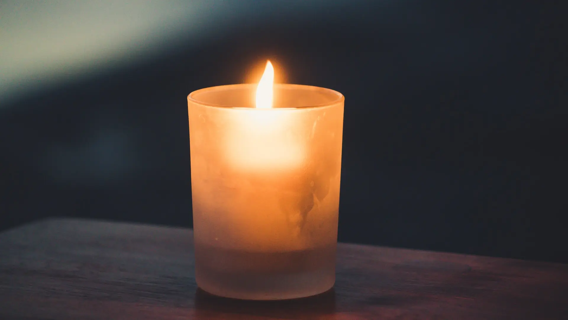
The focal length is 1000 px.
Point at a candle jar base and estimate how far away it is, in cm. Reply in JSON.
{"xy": [264, 273], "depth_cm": 39.9}
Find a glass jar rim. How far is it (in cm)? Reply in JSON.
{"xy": [276, 85], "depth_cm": 42.9}
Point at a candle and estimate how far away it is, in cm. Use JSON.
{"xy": [266, 188], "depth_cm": 39.5}
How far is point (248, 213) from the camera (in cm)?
39.7
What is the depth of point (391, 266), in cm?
44.8
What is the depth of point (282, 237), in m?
0.398
